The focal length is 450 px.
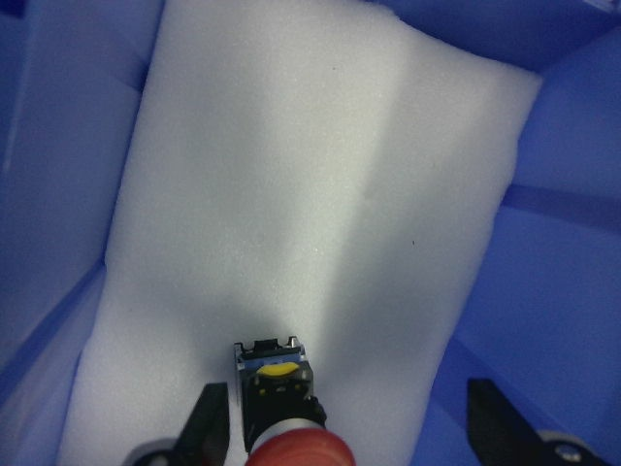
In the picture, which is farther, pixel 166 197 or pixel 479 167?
pixel 479 167

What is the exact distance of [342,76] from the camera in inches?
7.63

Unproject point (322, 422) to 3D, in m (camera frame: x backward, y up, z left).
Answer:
(-0.160, -0.067, -0.004)

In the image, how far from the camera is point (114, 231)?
18.5cm

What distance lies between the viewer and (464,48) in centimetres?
20.8

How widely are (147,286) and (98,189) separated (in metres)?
0.059

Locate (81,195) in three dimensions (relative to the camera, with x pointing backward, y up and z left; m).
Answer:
(-0.130, 0.011, 0.067)

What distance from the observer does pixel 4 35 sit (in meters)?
0.073

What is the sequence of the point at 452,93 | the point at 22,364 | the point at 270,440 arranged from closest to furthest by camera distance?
1. the point at 22,364
2. the point at 270,440
3. the point at 452,93

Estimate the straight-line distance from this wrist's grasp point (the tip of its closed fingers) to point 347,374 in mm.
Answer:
65

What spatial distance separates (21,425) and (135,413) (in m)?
0.085

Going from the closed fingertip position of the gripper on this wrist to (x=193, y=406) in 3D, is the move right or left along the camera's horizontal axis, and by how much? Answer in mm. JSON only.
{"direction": "left", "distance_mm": 46}

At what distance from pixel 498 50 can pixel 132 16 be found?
0.158 m

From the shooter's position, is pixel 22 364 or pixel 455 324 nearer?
pixel 22 364

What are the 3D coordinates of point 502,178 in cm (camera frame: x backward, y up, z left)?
(-22.1, 2.7, -9.3)

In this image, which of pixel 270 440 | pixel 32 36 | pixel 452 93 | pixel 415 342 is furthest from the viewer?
pixel 415 342

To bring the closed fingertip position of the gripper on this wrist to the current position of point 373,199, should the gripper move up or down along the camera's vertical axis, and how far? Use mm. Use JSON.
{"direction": "up", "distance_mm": 73}

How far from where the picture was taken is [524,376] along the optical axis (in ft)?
0.616

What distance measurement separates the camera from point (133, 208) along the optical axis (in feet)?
0.606

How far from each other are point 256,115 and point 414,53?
75mm

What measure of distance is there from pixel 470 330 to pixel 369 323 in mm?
51

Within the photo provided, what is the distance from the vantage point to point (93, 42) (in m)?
0.106

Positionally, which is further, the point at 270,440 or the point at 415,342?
the point at 415,342

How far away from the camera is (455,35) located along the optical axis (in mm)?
203

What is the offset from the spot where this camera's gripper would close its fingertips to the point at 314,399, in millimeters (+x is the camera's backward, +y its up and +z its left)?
(-11, -5, 11)

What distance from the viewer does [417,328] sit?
22.7 centimetres

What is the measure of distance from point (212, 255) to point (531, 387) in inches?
5.65
